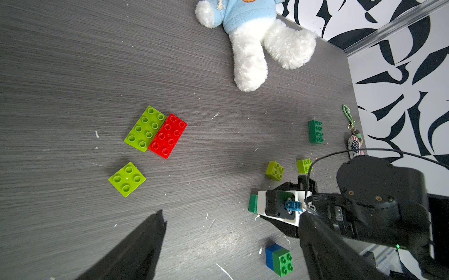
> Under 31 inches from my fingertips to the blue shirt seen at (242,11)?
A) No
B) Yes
B
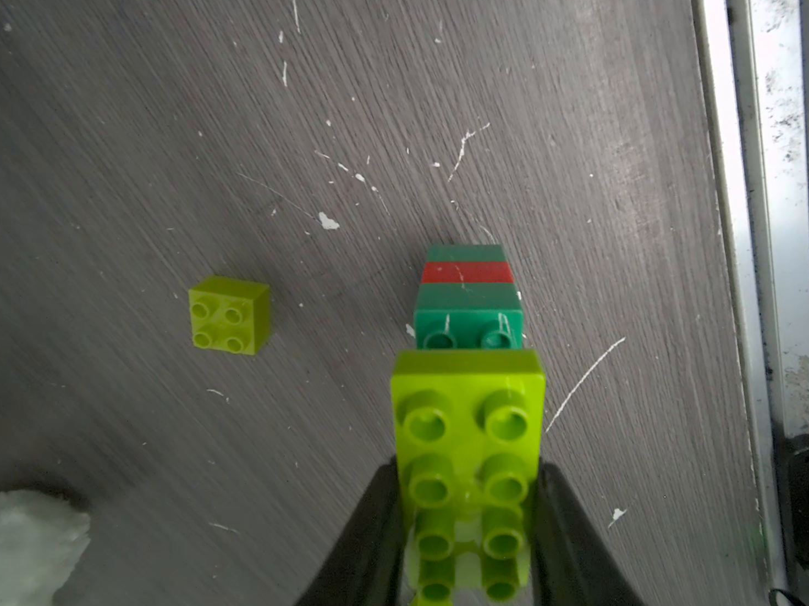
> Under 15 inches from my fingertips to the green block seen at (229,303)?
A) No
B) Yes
B
